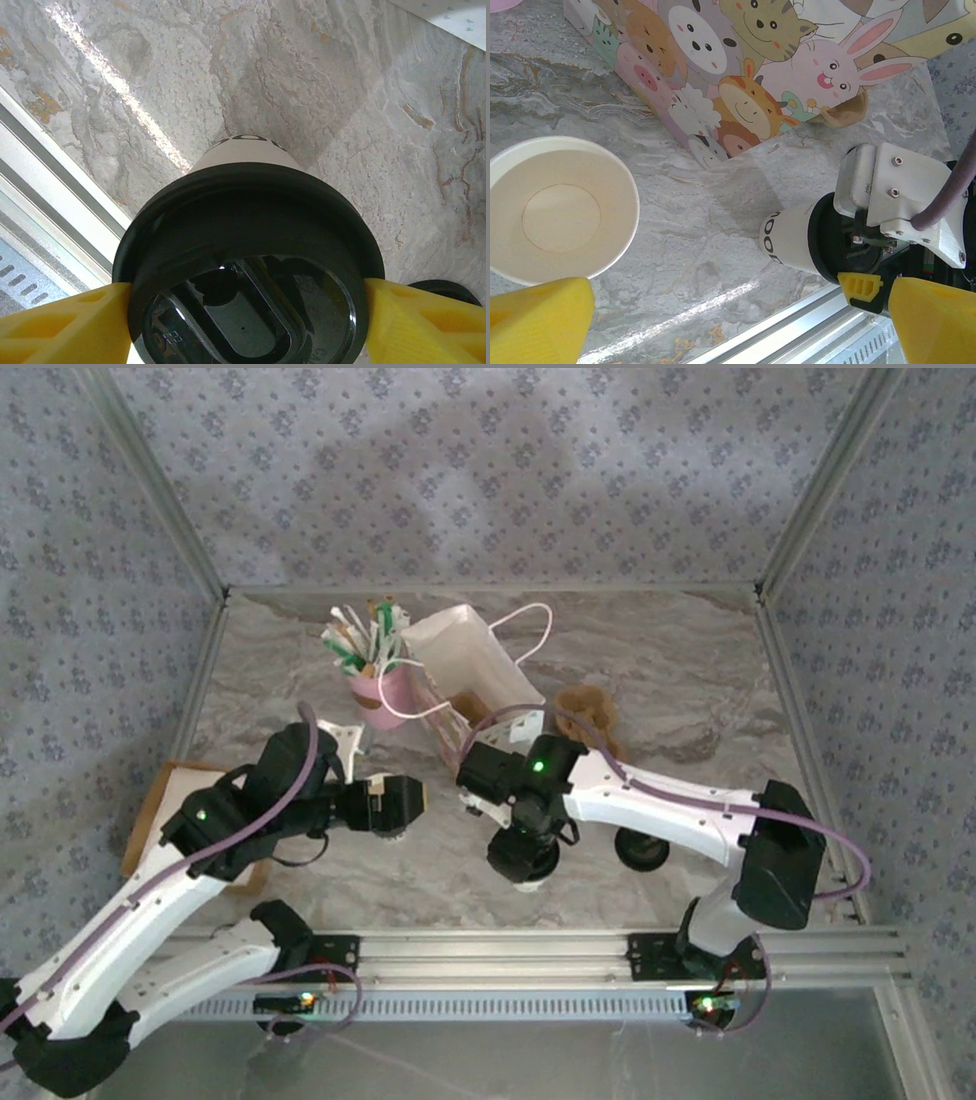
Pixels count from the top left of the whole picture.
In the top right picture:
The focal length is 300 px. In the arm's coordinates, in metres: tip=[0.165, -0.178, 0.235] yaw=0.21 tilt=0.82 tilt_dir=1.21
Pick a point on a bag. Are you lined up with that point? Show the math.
Bag: at (740, 68)
Going straight down, the gripper lands at: (624, 263)
Error right in the picture ~ 0.039 m
Error up in the picture ~ 0.129 m
Picture right, in the arm's axes = (cos(yaw), sin(yaw)) = (cos(0.21), sin(0.21)) = (0.978, 0.208)
Picture up, in the arm's axes = (-sin(yaw), cos(yaw)) = (-0.208, 0.978)
Move = error right * picture right + error up * picture up = 0.039 * (0.978, 0.208) + 0.129 * (-0.208, 0.978) = (0.011, 0.134) m
Target = tip + move = (0.165, -0.178) + (0.011, 0.134) = (0.176, -0.044) m
Length of the move = sqrt(0.011**2 + 0.134**2) = 0.134 m
Lined up (within 0.02 m)? 0.134 >= 0.02, so no
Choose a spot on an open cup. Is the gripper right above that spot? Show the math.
Open cup: at (561, 209)
Going straight down, the gripper lands at: (624, 263)
Error right in the picture ~ -0.058 m
Error up in the picture ~ 0.048 m
Picture right, in the arm's axes = (cos(yaw), sin(yaw)) = (cos(0.21), sin(0.21)) = (0.978, 0.208)
Picture up, in the arm's axes = (-sin(yaw), cos(yaw)) = (-0.208, 0.978)
Move = error right * picture right + error up * picture up = -0.058 * (0.978, 0.208) + 0.048 * (-0.208, 0.978) = (-0.067, 0.035) m
Target = tip + move = (0.165, -0.178) + (-0.067, 0.035) = (0.098, -0.143) m
Length of the move = sqrt((-0.067)**2 + 0.035**2) = 0.076 m
Lined up (within 0.02 m)? 0.076 >= 0.02, so no
